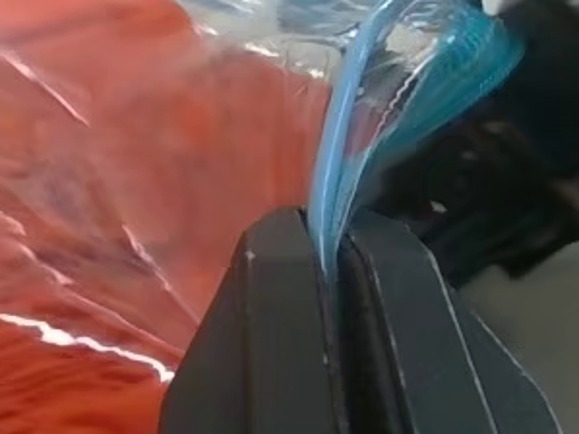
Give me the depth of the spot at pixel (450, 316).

Roughly 7.1 centimetres

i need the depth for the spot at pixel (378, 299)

Roughly 7.2 centimetres

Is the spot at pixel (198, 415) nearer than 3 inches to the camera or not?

Yes

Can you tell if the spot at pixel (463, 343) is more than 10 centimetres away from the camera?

No

